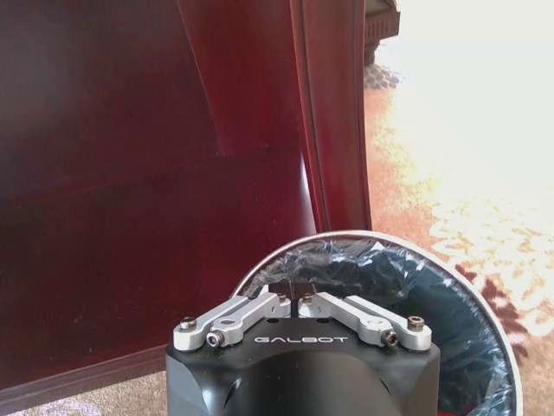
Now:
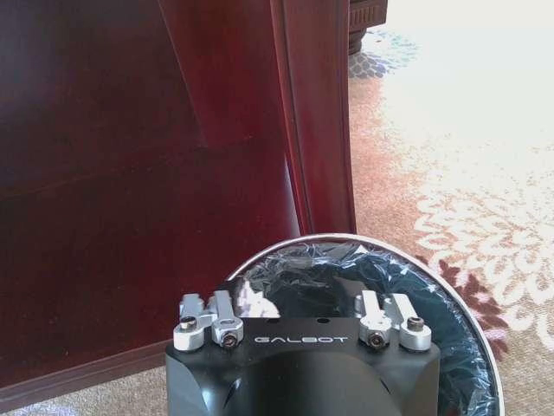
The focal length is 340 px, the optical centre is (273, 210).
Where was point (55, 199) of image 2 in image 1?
[80, 205]
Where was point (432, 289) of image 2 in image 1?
[448, 284]
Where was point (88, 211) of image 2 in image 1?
[111, 216]
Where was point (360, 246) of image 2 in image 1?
[376, 243]
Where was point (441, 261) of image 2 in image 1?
[457, 266]
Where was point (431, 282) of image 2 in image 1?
[447, 276]
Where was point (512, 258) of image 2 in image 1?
[530, 263]
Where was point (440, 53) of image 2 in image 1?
[453, 63]
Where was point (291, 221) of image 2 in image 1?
[308, 223]
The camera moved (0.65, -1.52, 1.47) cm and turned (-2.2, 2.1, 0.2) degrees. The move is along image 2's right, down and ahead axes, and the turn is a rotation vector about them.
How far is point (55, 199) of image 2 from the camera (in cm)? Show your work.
Same point in image 1: (80, 205)
Lens distortion: small
With the camera's turn undone = (80, 205) rotated by (2.2, -2.1, -0.2) degrees = (63, 192)
Parallax in x = 63 - 55 = 8 px, too small to triangulate
Estimated depth ≈ 70.7 cm
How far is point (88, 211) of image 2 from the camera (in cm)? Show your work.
Same point in image 1: (111, 216)
Lens distortion: small
With the camera's turn undone = (111, 216) rotated by (2.2, -2.1, -0.2) degrees = (95, 204)
Parallax in x = 95 - 88 = 7 px, too small to triangulate
Estimated depth ≈ 67.2 cm
